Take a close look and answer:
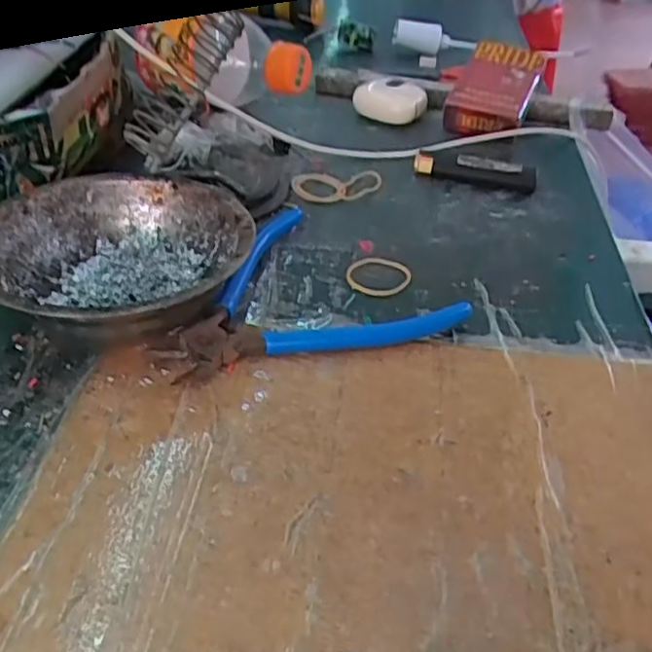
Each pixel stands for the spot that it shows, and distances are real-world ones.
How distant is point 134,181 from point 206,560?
0.706ft

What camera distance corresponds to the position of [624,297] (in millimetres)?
357

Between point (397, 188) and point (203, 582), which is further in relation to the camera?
point (397, 188)

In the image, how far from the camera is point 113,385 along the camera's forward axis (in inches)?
11.19

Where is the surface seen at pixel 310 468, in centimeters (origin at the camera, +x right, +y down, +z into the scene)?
(-0.6, 5.5, 25.6)

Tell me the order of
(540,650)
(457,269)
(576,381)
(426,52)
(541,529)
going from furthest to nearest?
(426,52) → (457,269) → (576,381) → (541,529) → (540,650)

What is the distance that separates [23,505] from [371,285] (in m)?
0.195

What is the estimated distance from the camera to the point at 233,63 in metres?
0.456

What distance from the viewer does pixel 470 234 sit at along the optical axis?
1.305 ft

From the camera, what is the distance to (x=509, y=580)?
8.79 inches

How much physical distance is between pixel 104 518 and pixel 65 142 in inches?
9.19

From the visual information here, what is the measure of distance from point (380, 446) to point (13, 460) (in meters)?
0.144

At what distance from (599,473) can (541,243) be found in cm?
17.2

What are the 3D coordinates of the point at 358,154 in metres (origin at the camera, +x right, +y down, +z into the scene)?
(0.023, -0.120, 0.463)

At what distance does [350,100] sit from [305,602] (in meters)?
0.416

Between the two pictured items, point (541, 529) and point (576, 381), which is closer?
point (541, 529)

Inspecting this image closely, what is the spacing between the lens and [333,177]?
0.437m

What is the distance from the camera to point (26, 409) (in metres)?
0.277

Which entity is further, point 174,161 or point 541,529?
point 174,161

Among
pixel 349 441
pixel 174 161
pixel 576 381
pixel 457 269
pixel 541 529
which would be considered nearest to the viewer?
pixel 541 529

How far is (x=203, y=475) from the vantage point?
24.9 cm

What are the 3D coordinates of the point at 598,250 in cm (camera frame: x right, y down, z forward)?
(16.0, -4.4, 38.8)

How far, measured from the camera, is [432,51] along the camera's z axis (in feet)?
2.060
